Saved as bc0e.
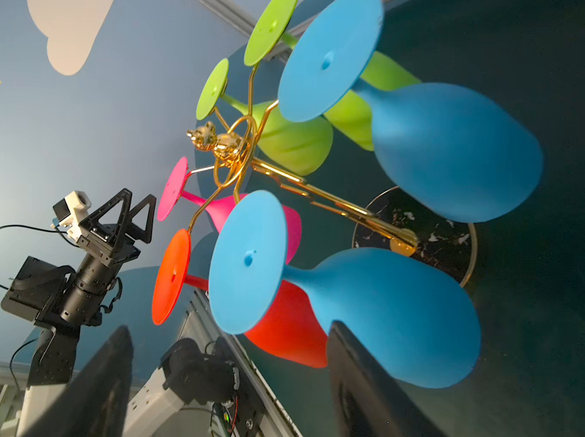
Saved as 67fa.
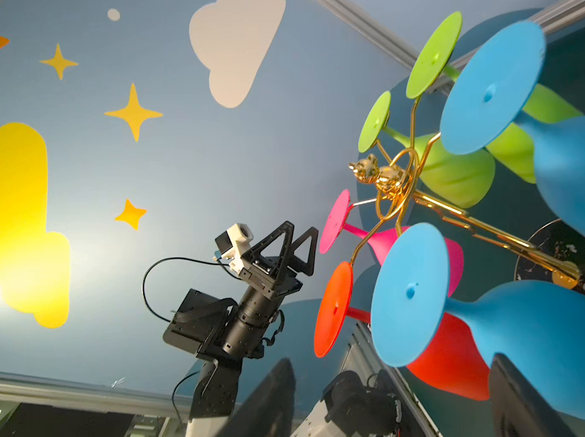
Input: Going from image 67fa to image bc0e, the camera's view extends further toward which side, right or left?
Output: right
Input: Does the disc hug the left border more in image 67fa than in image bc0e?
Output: no
